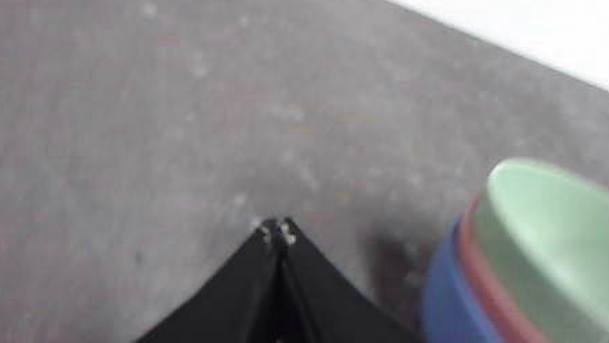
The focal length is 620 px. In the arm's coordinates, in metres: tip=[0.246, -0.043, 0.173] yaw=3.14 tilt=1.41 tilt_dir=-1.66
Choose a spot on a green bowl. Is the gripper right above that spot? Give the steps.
Green bowl: at (590, 257)
Where the gripper would land: below the picture
Gap right in the picture ≈ 0.260 m
Gap up in the picture ≈ 0.190 m
Picture right, in the arm's axes = (cos(yaw), sin(yaw)) = (cos(3.14), sin(3.14)) = (-1.000, 0.002)
Picture up, in the arm's axes = (-sin(yaw), cos(yaw)) = (-0.002, -1.000)
Move = gap right * picture right + gap up * picture up = 0.260 * (-1.000, 0.002) + 0.190 * (-0.002, -1.000) = (-0.260, -0.189) m
Target = tip + move = (0.246, -0.043) + (-0.260, -0.189) = (-0.014, -0.232) m
Length of the move = sqrt((-0.260)^2 + (-0.189)^2) = 0.321 m
Lined up (within 0.02 m)? 0.321 >= 0.02, so no
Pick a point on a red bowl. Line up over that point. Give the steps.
Red bowl: at (497, 290)
Where the gripper would land: below the picture
Gap right in the picture ≈ 0.141 m
Gap up in the picture ≈ 0.099 m
Picture right, in the arm's axes = (cos(yaw), sin(yaw)) = (cos(3.14), sin(3.14)) = (-1.000, 0.002)
Picture up, in the arm's axes = (-sin(yaw), cos(yaw)) = (-0.002, -1.000)
Move = gap right * picture right + gap up * picture up = 0.141 * (-1.000, 0.002) + 0.099 * (-0.002, -1.000) = (-0.141, -0.099) m
Target = tip + move = (0.246, -0.043) + (-0.141, -0.099) = (0.105, -0.142) m
Length of the move = sqrt((-0.141)^2 + (-0.099)^2) = 0.172 m
Lined up to begin with (within 0.02 m)? 0.172 >= 0.02, so no
